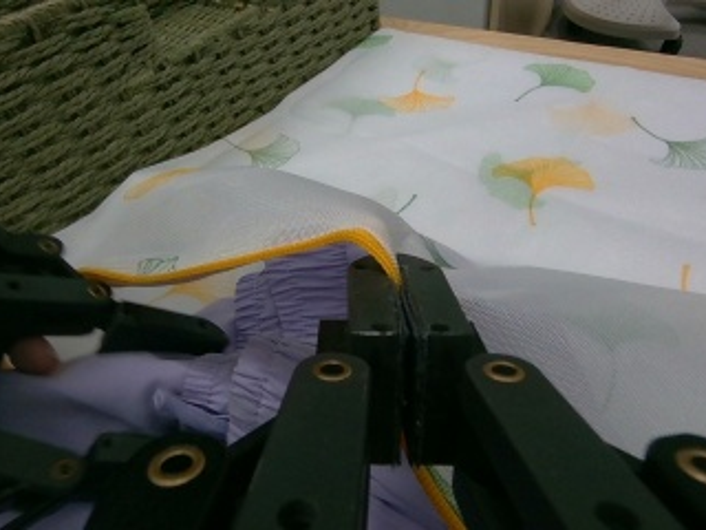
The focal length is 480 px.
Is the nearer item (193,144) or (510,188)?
(510,188)

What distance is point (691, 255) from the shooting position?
9.03 inches

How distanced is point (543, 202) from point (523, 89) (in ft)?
0.41

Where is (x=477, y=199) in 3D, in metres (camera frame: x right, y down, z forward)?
(0.071, -0.037, 0.273)

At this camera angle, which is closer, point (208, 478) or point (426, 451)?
point (208, 478)

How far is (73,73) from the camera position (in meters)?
0.24

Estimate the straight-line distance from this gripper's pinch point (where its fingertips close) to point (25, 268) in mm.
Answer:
127

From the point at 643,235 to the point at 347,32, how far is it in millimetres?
291

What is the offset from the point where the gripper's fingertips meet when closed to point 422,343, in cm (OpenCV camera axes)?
(0.4, 0.7, -3.3)

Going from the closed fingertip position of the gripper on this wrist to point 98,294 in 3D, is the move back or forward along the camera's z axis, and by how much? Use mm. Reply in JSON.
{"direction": "forward", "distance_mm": 47}

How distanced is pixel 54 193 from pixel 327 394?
0.821 feet

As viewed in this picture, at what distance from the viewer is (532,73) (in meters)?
0.36

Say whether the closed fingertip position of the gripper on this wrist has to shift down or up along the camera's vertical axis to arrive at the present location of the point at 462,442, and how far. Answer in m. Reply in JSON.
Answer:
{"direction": "down", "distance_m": 0.022}

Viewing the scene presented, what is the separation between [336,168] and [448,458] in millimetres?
245

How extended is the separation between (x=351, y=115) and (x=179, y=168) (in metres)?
0.13

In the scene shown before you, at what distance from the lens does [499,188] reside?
27.8cm

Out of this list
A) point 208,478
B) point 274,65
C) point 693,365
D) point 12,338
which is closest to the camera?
point 208,478

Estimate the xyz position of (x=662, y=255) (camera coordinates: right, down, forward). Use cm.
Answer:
(15.0, -0.5, 23.1)

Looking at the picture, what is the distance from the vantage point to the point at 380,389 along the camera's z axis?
8.1cm

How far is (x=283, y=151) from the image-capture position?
1.059 feet

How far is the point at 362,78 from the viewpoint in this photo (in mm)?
386

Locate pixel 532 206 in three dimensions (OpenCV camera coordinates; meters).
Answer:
(0.099, -0.032, 0.265)

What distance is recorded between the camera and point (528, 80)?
0.35m

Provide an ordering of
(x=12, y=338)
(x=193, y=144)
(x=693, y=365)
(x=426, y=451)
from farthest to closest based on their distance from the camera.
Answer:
(x=193, y=144) → (x=693, y=365) → (x=12, y=338) → (x=426, y=451)

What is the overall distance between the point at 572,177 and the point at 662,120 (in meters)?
0.09

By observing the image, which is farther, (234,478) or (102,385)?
(102,385)

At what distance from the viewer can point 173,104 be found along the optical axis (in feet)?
0.97
